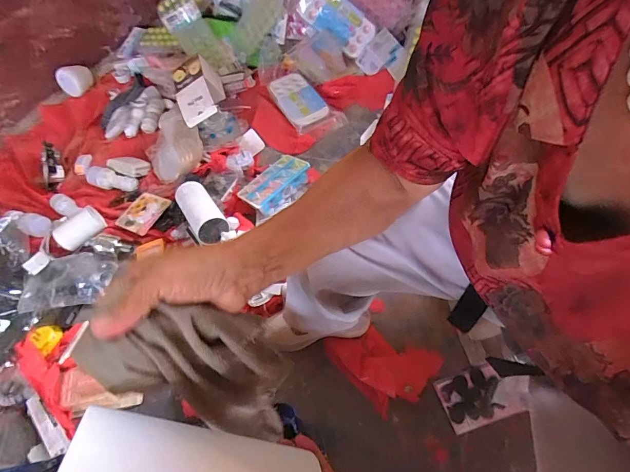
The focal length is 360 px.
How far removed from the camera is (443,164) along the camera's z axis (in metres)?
0.325

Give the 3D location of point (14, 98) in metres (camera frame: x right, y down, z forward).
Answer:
(-0.996, -0.455, 1.209)

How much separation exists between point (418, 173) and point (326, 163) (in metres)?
0.734

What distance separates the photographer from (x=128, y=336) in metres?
0.248

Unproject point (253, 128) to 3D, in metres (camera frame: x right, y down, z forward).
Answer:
(-0.190, -0.334, 1.128)

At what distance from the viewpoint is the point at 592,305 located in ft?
0.723

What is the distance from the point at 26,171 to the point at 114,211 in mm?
402

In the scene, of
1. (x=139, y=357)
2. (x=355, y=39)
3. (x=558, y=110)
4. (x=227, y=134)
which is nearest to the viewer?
(x=558, y=110)

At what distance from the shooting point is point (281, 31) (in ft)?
4.090

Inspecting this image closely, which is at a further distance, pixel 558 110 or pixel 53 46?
pixel 53 46

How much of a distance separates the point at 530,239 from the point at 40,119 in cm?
157.9

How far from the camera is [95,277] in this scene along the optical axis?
88.9cm

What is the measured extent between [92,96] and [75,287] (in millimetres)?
821

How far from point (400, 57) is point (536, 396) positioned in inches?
43.26

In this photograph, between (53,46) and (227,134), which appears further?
(53,46)

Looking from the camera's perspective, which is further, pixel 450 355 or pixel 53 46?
pixel 53 46

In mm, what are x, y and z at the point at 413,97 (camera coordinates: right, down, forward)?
(80, -113, 297)

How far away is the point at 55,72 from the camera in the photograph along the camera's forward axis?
4.044 ft

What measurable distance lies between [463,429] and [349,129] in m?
0.846

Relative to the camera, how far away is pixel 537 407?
372mm

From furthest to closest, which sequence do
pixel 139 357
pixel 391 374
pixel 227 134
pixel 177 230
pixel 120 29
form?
pixel 120 29, pixel 227 134, pixel 177 230, pixel 391 374, pixel 139 357

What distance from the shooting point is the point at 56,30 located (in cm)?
122.7

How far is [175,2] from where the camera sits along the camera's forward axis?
1369mm
